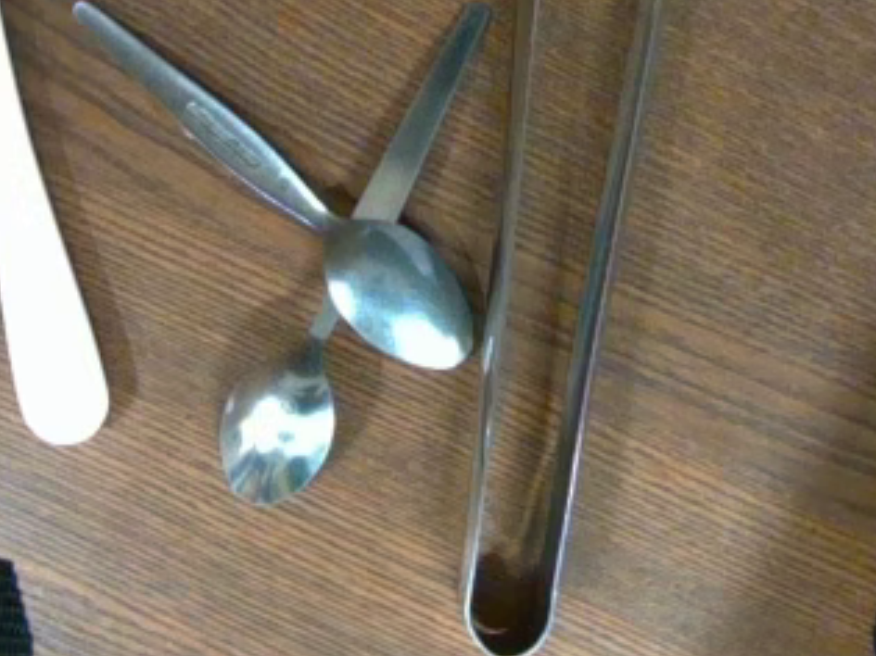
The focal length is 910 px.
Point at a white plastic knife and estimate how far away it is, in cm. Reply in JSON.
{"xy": [57, 368], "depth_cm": 22.4}
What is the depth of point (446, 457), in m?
0.231
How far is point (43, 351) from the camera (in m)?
0.224
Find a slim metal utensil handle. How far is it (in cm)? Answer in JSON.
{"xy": [515, 640], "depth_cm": 23.0}
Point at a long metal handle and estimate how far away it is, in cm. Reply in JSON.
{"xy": [212, 123], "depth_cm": 23.0}
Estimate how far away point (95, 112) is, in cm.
23.1
